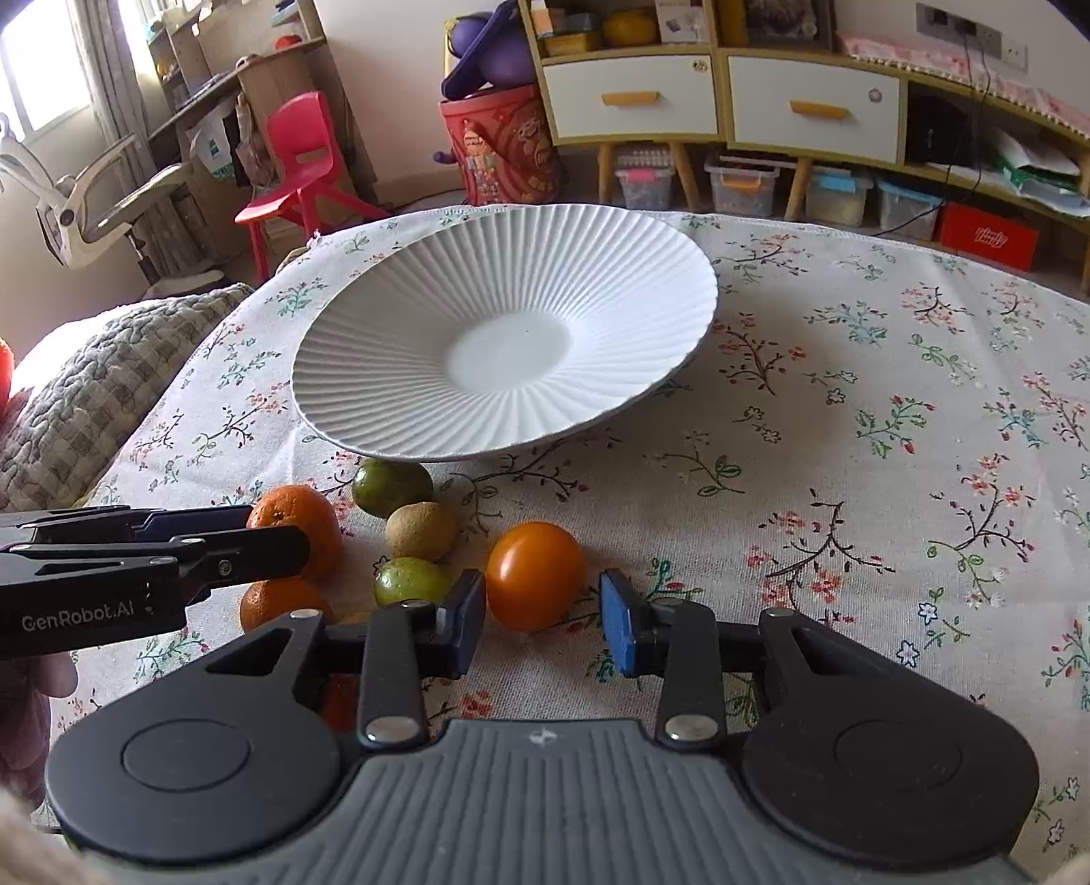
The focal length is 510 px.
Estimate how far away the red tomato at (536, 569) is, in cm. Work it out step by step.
Physical span ≈ 3.4 cm
Edges: (536, 522), (536, 630)
Span in pixels = 630 - 522 = 108 px
Distance from the camera = focal length × physical span / span in pixels = 510 × 3.4 / 108 = 16.1 cm
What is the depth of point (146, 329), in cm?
35.2
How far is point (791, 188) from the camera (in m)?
0.887
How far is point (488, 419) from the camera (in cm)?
20.1
